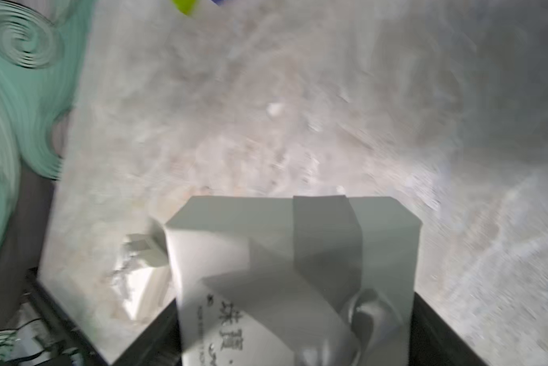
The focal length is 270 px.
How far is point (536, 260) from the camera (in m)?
0.184
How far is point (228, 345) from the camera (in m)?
0.077
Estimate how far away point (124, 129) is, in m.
0.486
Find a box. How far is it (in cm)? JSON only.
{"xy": [257, 317], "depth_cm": 7.6}
